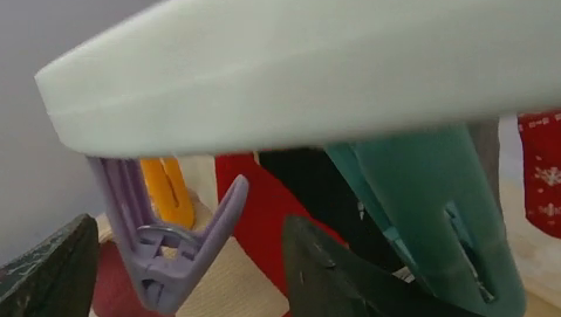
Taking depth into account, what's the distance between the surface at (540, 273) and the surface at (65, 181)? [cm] Somewhere around 63.3 centimeters.
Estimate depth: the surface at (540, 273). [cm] That's 58.5 centimeters.
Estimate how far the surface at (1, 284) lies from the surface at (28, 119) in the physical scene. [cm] Looks like 65.7 centimeters.
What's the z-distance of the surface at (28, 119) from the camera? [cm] I'd estimate 66.3 centimeters.
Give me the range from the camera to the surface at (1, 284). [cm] Roughly 8.5 centimeters.
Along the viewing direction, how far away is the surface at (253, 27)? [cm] Roughly 6.5 centimeters from the viewpoint.
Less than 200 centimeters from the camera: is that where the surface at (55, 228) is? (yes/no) yes
